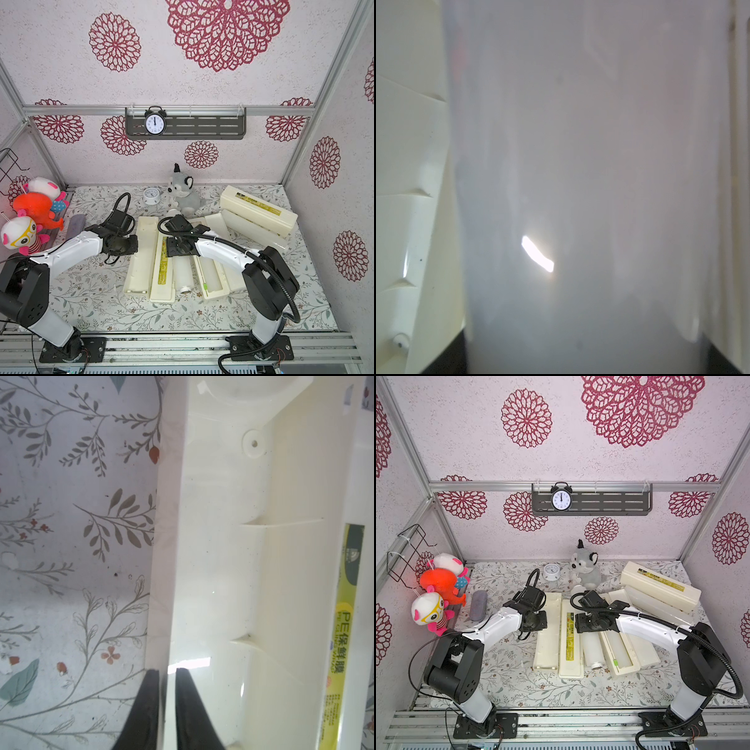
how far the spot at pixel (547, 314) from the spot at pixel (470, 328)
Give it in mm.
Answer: 30 mm
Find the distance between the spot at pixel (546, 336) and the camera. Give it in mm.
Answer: 81 mm
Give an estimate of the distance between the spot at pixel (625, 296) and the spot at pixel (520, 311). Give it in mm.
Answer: 76 mm
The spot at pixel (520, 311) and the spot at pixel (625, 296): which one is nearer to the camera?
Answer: The spot at pixel (520, 311)
